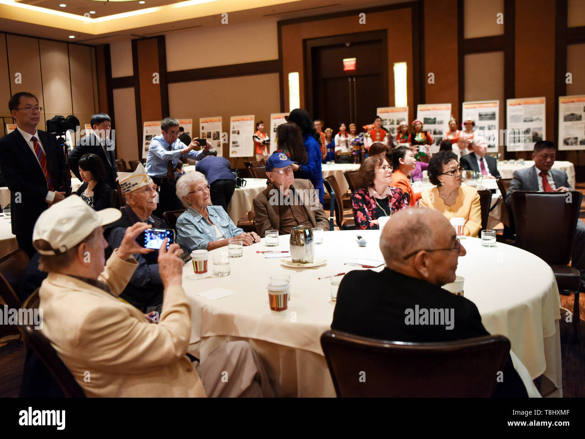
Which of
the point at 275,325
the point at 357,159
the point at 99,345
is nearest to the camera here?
the point at 99,345

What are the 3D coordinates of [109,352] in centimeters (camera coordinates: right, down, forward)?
(-50, 37, 138)

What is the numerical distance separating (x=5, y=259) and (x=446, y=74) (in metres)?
10.3

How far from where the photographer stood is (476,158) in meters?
6.30

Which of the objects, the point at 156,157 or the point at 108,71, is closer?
the point at 156,157

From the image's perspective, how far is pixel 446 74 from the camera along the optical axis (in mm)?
10919

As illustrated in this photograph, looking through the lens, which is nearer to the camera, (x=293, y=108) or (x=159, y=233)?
(x=159, y=233)

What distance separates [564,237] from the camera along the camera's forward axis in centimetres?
338

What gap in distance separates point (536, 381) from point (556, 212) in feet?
4.08

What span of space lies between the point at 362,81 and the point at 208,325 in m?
11.0

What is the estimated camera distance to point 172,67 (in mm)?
13722

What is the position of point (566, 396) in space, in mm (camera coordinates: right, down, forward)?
(1404, 907, 2554)

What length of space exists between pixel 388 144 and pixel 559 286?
707 cm

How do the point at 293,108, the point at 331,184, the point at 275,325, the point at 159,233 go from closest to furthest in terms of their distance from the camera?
the point at 275,325 → the point at 159,233 → the point at 331,184 → the point at 293,108

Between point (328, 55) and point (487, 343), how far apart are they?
38.8 feet

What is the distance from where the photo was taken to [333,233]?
3.31 m

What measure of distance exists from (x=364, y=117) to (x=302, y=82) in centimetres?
174

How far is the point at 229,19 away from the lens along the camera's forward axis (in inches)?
475

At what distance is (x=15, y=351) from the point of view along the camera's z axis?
3428 mm

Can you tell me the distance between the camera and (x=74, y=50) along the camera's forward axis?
46.0 ft

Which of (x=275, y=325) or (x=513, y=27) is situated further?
(x=513, y=27)

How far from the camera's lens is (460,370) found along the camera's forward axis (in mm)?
1206

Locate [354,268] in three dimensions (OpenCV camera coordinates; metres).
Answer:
(0.30, 0.24, 2.42)
